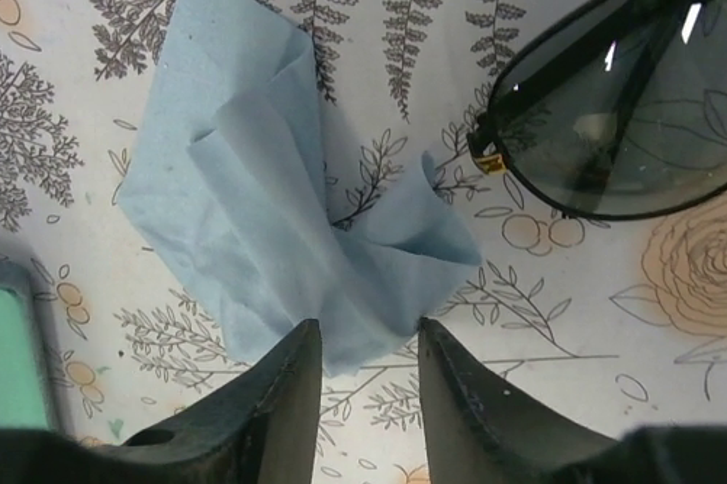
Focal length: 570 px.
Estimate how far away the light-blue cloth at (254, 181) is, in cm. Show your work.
Actual size ~ 9.4 cm
Opposite edges: (154, 81), (408, 337)
Size in the image = sqrt((408 - 154)**2 + (337 - 81)**2) = 361 px
Depth = focal length * actual size / size in the image = 570 * 9.4 / 361 = 14.8 cm
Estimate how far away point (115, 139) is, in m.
0.157
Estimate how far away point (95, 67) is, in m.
0.148
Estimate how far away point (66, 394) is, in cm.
22.0
